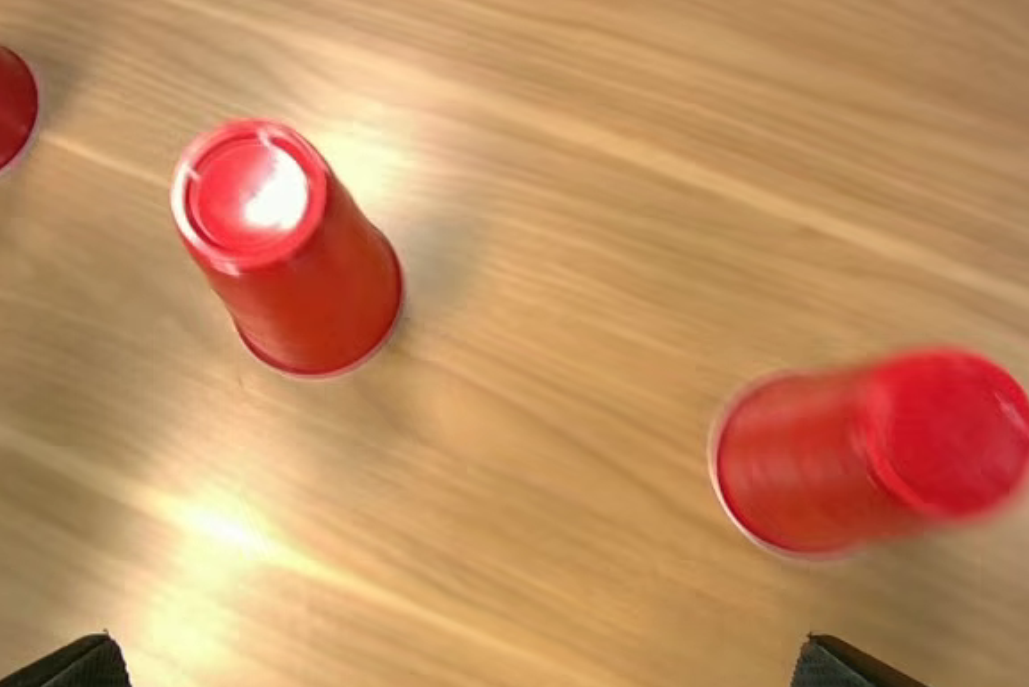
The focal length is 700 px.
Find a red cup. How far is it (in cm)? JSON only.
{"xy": [837, 461], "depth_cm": 25.8}
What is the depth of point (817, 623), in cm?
34.1
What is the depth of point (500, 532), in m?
0.353
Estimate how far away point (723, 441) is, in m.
0.351
